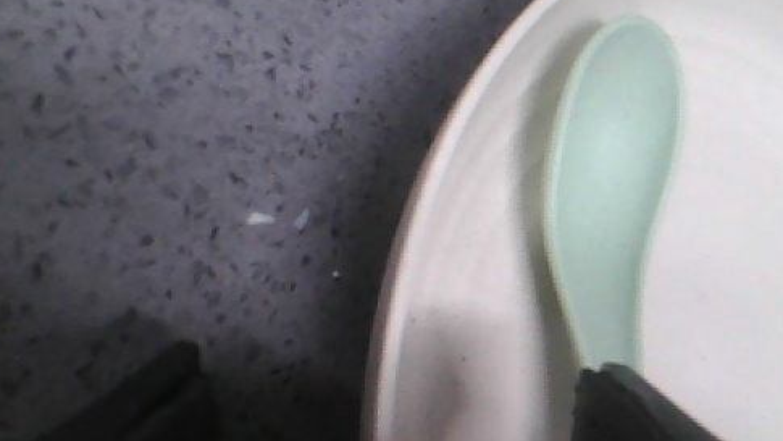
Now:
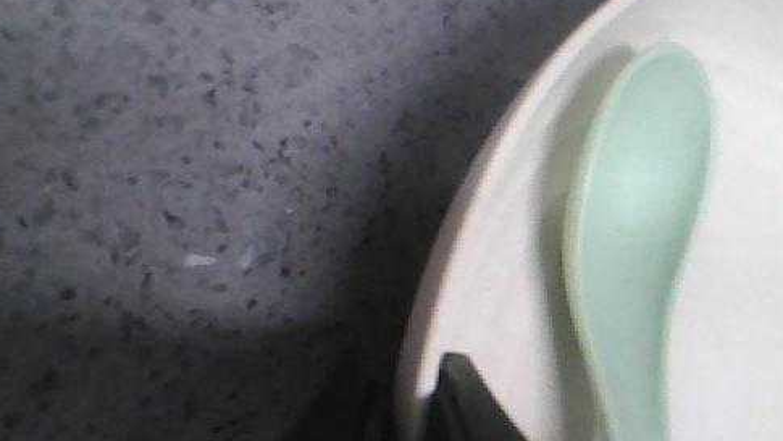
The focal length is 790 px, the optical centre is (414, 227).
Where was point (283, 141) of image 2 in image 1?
[335, 115]
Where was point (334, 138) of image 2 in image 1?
[381, 114]
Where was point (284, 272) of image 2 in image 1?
[335, 233]
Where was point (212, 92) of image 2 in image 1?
[272, 69]
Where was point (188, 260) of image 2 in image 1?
[250, 218]
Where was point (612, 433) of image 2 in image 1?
hidden
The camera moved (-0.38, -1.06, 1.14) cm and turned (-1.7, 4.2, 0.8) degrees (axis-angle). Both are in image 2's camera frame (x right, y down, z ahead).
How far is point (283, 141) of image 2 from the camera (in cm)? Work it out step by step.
Match in image 1: (335, 115)
Lens distortion: small
Corrected for the turn = (335, 115) rotated by (1.7, -4.2, -0.8) degrees = (274, 91)
Parallax in y = 91 - 141 = -50 px
Pixels from centre = 91 - 227 = -136 px
Depth = (focal length * move down - pixels from centre * move ahead) / parallax = (790 * (-1.06) - (-136) * 1.14) / (-50) = (-837.4 - (-155.04)) / (-50) = -682.36 / (-50) = 13.6 cm
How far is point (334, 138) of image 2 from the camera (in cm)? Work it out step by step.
Match in image 1: (381, 114)
Lens distortion: small
Corrected for the turn = (381, 114) rotated by (1.7, -4.2, -0.8) degrees = (321, 90)
Parallax in y = 90 - 138 = -48 px
Pixels from centre = 90 - 227 = -137 px
Depth = (focal length * move down - pixels from centre * move ahead) / parallax = (790 * (-1.06) - (-137) * 1.14) / (-48) = (-837.4 - (-156.18)) / (-48) = -681.22 / (-48) = 14.2 cm
